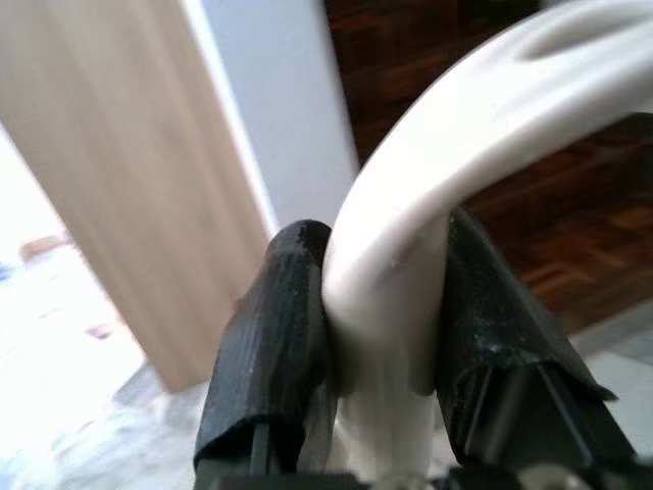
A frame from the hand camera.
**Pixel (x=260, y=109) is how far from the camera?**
50.6 centimeters.

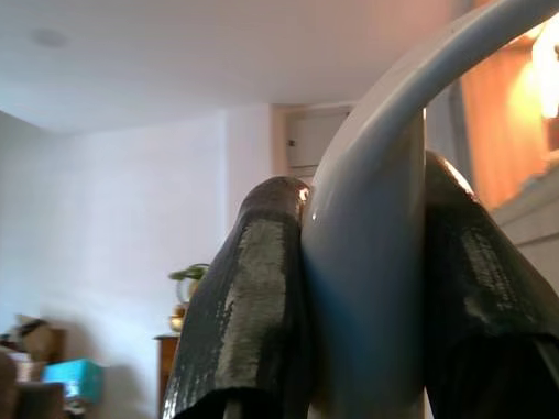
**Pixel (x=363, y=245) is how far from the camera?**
6.4 centimeters.

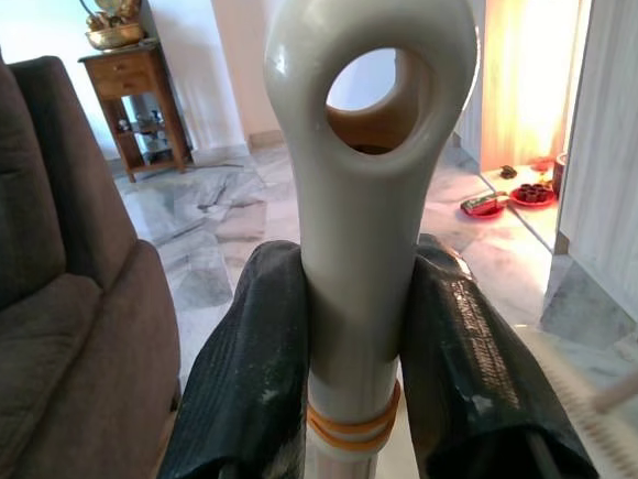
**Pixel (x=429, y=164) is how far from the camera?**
6.8 centimeters.

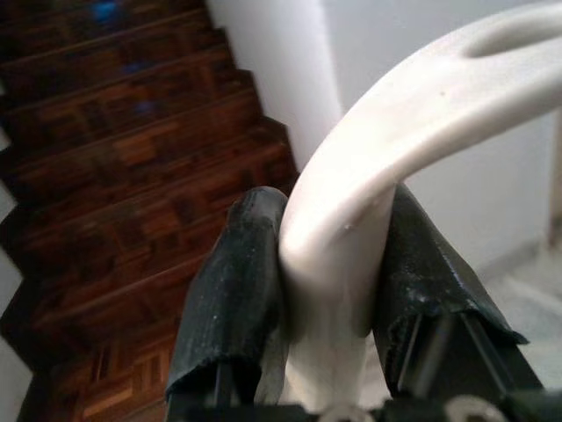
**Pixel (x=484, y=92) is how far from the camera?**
8.2 centimeters.

